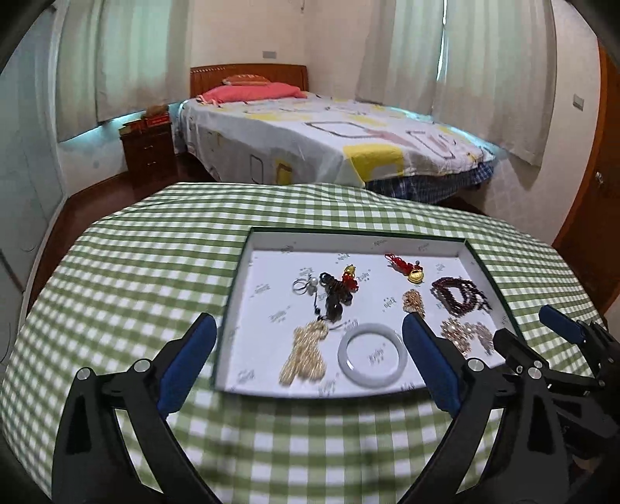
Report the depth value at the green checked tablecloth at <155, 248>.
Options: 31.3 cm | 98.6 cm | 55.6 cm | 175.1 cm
31.3 cm
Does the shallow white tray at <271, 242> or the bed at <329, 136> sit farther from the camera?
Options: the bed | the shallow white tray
the bed
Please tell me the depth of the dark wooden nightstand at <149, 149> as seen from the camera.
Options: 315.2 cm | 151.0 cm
151.0 cm
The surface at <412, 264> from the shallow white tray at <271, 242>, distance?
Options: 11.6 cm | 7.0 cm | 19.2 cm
19.2 cm
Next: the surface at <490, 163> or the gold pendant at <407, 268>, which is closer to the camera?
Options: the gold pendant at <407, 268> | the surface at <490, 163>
the gold pendant at <407, 268>
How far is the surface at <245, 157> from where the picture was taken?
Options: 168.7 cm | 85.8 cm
85.8 cm
